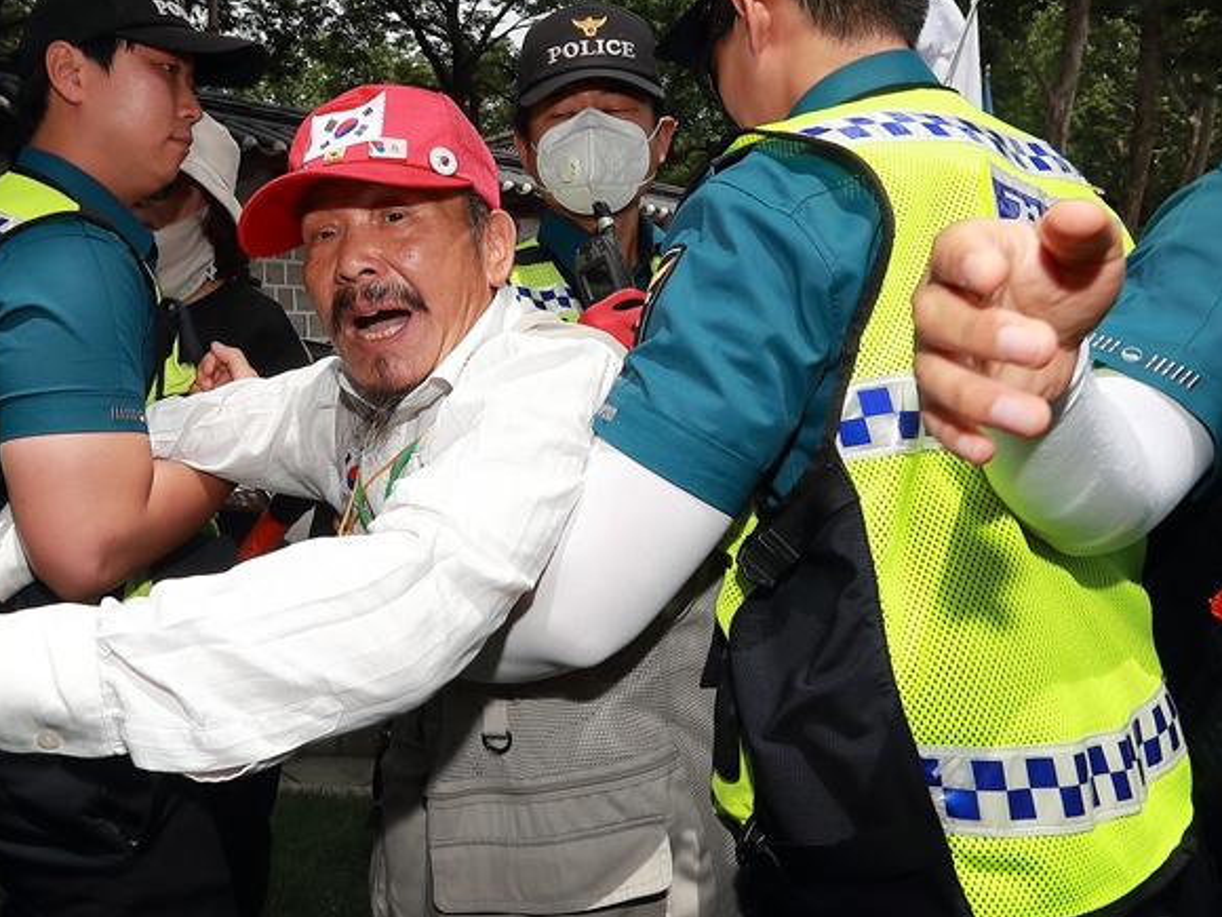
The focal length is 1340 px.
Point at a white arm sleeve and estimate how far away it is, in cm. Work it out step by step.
Pixel: (603, 572)
Edges: (506, 681), (679, 488)
Span in pixels = √((679 - 506)² + (681 - 488)²) = 259 px
Real span ≈ 18.8 cm
Depth = focal length · real span / span in pixels = 1340 · 18.8 / 259 = 97.3 cm
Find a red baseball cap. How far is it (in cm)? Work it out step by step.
Pixel: (369, 157)
Edges: (245, 203), (470, 123)
Span in pixels = √((470 - 245)² + (203 - 123)²) = 239 px
Real span ≈ 21.8 cm
Depth = focal length · real span / span in pixels = 1340 · 21.8 / 239 = 122.2 cm
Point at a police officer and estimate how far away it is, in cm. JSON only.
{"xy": [881, 559], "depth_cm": 98.3}
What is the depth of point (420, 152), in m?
1.20
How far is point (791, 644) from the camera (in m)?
1.00
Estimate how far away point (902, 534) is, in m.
0.99
